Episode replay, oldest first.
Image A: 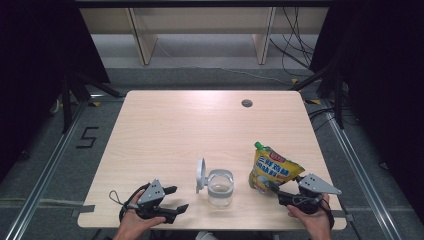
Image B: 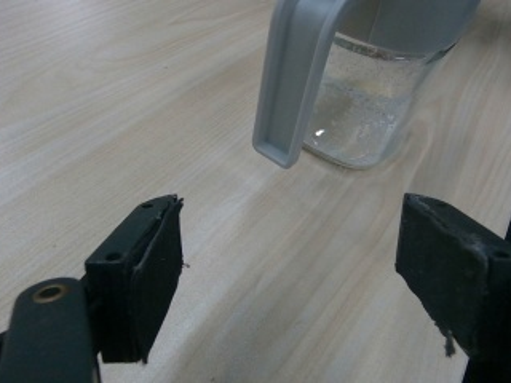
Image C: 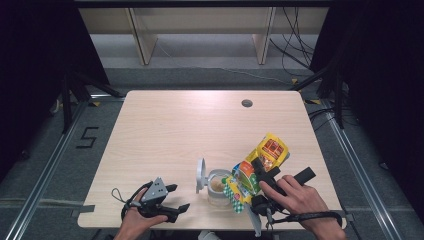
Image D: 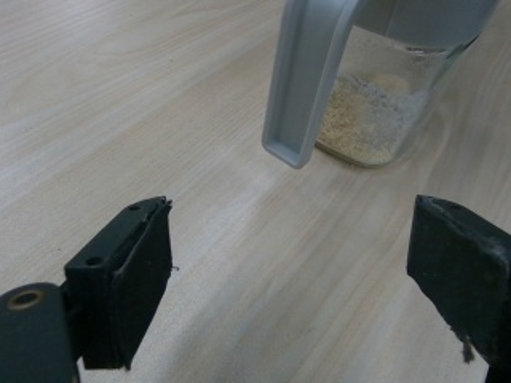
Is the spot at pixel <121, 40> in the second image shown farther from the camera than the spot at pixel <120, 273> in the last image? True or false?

true

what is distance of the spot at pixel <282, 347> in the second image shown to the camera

roughly 12.8cm

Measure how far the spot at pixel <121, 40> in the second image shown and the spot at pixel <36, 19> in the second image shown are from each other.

roughly 6.9cm

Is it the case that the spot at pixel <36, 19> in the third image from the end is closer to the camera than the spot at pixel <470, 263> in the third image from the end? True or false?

false

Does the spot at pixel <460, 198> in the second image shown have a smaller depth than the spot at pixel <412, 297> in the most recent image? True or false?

false

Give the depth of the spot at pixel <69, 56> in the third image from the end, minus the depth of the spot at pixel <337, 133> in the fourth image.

6.3cm

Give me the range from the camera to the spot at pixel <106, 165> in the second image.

roughly 17.6cm

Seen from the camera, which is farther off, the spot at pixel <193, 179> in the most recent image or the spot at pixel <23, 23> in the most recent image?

the spot at pixel <23, 23> in the most recent image

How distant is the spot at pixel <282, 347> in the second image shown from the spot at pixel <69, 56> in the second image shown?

roughly 22.5cm

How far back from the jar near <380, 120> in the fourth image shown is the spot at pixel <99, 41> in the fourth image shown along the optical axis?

roughly 7.8cm

